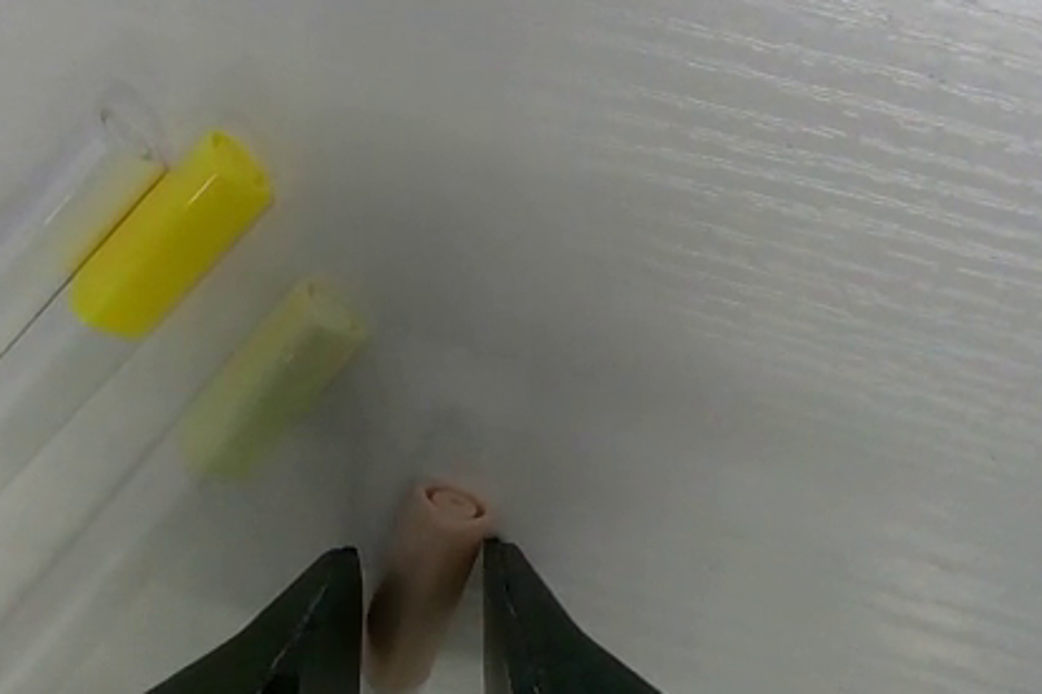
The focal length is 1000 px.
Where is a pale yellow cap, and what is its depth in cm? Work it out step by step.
Location: (280, 370)
Edges: (235, 355), (300, 414)
Apparent span = sqrt((300 - 235)^2 + (414 - 355)^2) = 88 px
True span: about 1.3 cm
Distance from the camera = focal length * true span / apparent span = 1000 * 1.3 / 88 = 14.8 cm
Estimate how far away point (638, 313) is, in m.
0.135
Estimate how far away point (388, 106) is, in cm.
13.1
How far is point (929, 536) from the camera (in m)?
0.139
